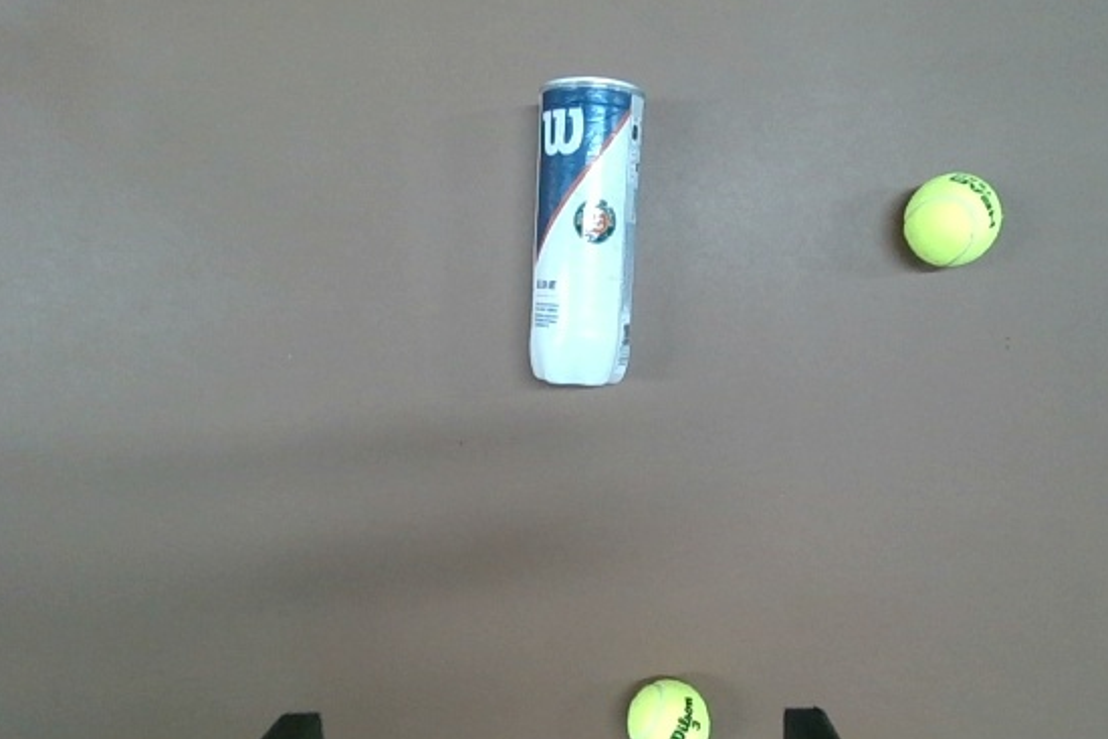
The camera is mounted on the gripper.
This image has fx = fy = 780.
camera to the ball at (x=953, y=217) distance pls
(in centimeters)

Approx. 56.2 cm

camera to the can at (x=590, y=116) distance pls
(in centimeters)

Approx. 52.8 cm

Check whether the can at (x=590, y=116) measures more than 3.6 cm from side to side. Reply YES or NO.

YES

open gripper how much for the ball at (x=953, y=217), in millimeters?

Approx. 67 mm

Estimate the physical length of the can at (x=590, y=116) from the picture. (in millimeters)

Approx. 209 mm

